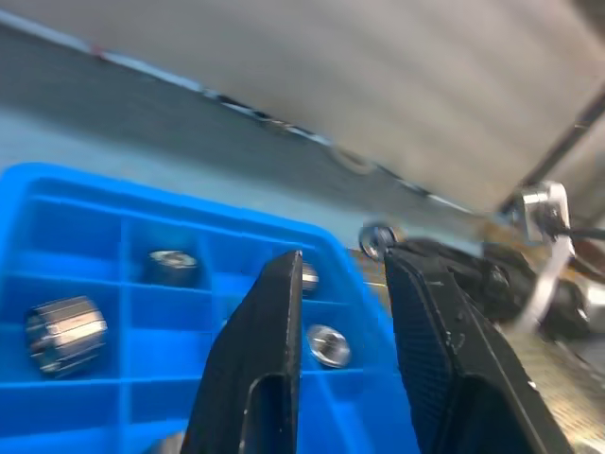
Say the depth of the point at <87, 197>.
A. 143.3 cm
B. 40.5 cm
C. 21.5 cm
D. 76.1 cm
C
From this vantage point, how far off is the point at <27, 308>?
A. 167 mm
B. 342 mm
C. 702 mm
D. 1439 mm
A
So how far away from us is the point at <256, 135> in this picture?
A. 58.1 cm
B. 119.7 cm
A
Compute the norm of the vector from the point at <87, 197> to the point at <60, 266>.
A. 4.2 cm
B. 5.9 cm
A
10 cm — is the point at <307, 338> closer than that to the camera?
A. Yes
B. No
B
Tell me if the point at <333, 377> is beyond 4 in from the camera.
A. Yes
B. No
A
